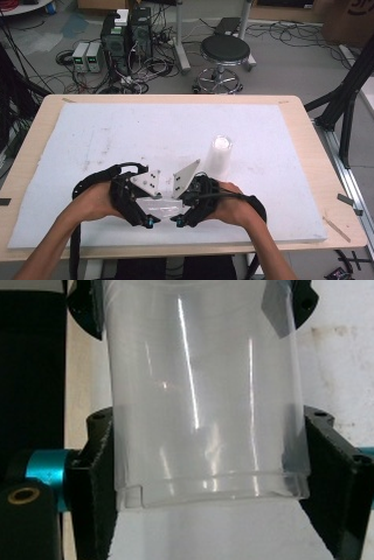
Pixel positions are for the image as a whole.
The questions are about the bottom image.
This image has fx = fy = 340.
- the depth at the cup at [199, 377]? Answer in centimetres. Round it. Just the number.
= 8
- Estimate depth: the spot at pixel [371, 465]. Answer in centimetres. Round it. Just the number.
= 7
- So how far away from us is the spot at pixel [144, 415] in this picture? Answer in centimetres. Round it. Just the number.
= 8
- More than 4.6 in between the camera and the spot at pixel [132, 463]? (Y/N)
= N.
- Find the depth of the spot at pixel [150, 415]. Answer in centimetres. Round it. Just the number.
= 8
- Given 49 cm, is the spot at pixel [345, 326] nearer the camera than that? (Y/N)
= Y.
